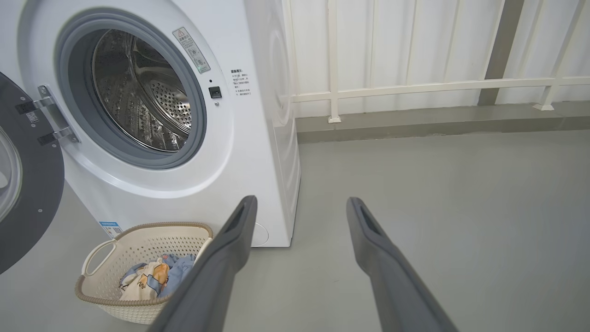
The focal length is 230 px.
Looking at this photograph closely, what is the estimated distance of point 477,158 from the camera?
0.91m

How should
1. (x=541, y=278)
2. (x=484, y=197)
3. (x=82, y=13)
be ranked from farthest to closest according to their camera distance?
(x=484, y=197)
(x=541, y=278)
(x=82, y=13)

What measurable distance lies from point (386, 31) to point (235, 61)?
99.8 centimetres

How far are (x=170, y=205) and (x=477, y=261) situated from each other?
0.79m

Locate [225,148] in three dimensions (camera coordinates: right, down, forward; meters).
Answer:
(-0.156, -0.040, 0.508)

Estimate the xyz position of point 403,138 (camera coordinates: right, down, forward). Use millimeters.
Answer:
(555, -143, 1154)

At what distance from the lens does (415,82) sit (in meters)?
1.20

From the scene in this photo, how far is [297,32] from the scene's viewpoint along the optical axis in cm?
110.0

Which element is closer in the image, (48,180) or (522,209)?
(48,180)

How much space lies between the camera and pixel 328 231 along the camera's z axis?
0.69 metres

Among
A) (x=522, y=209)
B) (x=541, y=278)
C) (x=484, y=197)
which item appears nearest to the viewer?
(x=541, y=278)

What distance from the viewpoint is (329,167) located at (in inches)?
39.77

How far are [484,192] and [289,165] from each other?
0.66 m

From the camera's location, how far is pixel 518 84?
1114 millimetres

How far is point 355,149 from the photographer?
1113 millimetres

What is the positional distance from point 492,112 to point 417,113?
0.35 metres

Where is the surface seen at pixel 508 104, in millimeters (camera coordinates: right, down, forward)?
(1160, -334, 1190)

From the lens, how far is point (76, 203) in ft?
3.09

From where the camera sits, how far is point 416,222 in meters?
0.67

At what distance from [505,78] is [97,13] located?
165.8 cm

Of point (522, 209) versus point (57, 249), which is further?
point (57, 249)

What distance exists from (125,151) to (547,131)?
1698 millimetres
